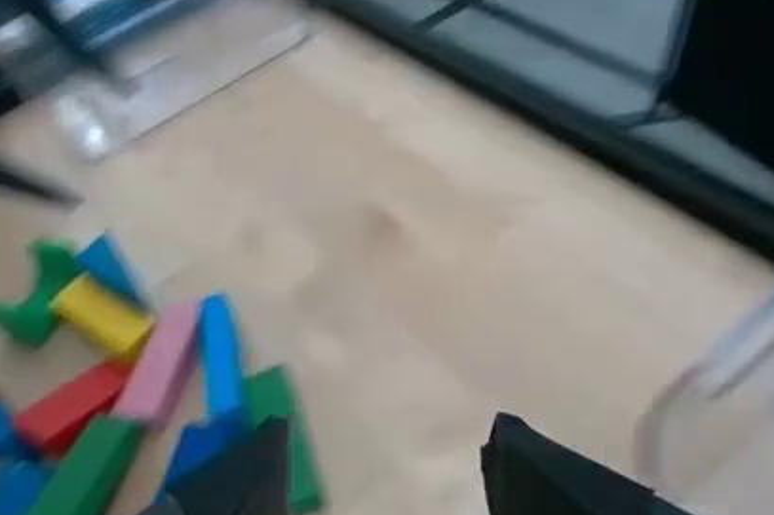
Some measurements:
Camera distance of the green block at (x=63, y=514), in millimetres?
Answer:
272 mm
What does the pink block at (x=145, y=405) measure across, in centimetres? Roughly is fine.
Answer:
3 cm
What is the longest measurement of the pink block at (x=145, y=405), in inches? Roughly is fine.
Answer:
3 in
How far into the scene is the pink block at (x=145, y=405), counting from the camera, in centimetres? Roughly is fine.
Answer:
32 cm
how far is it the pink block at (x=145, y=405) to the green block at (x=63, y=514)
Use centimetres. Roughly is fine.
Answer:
7 cm
